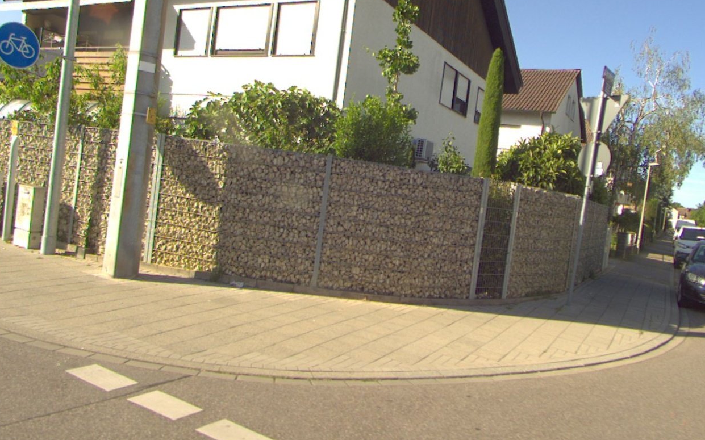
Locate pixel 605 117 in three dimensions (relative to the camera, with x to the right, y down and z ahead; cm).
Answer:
(422, -165, 928)

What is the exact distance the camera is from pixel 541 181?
11.8 metres

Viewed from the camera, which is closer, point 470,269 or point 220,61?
point 470,269

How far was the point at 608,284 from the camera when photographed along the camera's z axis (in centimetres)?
1341

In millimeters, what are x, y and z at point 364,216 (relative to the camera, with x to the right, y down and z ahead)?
(168, -58, 7867)

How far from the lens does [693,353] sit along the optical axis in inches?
297

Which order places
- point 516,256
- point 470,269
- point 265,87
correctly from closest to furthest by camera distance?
point 470,269 → point 516,256 → point 265,87

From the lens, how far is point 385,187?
25.8 ft

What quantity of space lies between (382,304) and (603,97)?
5.07m

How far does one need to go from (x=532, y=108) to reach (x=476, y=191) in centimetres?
2343

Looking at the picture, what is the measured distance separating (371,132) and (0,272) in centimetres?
521

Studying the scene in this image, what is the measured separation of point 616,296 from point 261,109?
25.9 ft

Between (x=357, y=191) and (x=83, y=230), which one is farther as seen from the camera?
(x=83, y=230)

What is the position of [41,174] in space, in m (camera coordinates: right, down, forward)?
(-5.13, -0.74, 9.28)

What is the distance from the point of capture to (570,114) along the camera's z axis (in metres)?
34.3

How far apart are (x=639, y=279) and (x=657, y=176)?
1851 centimetres

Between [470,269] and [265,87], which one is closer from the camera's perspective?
[470,269]

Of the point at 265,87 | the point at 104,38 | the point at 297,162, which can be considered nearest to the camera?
the point at 297,162

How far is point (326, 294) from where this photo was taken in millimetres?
7784

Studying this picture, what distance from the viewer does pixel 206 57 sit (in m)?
14.1

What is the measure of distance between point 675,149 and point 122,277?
32406 mm

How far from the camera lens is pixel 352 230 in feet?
25.7

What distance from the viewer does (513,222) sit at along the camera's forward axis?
892cm
